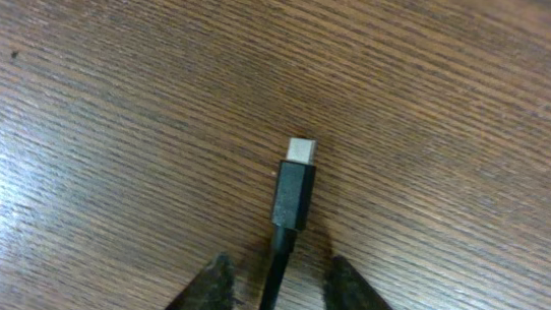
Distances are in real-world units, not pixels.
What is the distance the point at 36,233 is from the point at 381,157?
108mm

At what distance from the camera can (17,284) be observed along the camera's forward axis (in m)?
0.10

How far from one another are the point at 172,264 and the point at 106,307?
0.03 m

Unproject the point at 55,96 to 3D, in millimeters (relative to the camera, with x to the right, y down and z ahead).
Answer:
(-65, -18, 98)

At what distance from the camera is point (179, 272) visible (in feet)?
0.33

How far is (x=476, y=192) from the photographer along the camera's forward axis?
0.10m

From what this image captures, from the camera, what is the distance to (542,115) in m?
0.10

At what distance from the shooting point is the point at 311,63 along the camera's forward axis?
0.311ft

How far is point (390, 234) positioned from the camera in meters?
0.10

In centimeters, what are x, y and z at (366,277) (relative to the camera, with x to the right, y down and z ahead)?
(2.8, 3.8, 10.0)

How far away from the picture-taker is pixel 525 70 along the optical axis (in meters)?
0.10

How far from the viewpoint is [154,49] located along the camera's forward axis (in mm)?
96

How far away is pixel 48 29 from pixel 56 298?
0.08 m

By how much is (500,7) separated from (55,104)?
135 millimetres

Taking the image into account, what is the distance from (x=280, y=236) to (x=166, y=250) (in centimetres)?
3.5

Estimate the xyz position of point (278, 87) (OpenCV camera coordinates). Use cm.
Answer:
(0.1, -1.9, 9.6)

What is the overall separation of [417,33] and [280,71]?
4.2cm

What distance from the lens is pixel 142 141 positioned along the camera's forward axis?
99 mm
